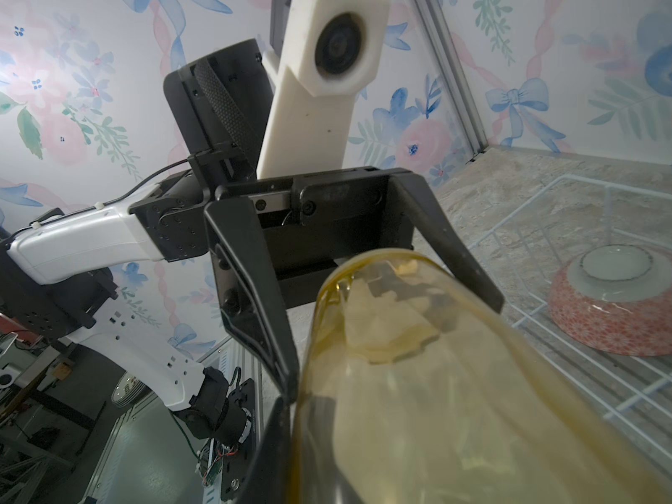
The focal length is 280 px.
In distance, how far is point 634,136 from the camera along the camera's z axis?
0.479 metres

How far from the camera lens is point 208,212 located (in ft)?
0.373

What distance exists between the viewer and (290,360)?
0.081 meters

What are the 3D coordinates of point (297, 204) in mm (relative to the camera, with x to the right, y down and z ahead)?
(-21, -23, 144)

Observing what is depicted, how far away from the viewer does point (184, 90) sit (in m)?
0.170

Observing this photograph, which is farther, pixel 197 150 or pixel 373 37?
pixel 197 150

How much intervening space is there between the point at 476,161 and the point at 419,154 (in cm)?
12.9

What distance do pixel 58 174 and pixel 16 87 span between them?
151 millimetres

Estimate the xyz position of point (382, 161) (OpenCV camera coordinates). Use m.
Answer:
(0.108, -0.211, 0.726)

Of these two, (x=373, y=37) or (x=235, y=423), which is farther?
(x=235, y=423)

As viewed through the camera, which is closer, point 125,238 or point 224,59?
point 224,59

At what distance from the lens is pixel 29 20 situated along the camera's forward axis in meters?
0.415

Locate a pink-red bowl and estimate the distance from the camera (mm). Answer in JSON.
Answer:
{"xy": [633, 314], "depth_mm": 288}

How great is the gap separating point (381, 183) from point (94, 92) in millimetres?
632

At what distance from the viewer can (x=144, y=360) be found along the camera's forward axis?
14.86 inches

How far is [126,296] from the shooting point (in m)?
0.664

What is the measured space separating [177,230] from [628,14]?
0.577 metres

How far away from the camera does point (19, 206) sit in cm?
51.8
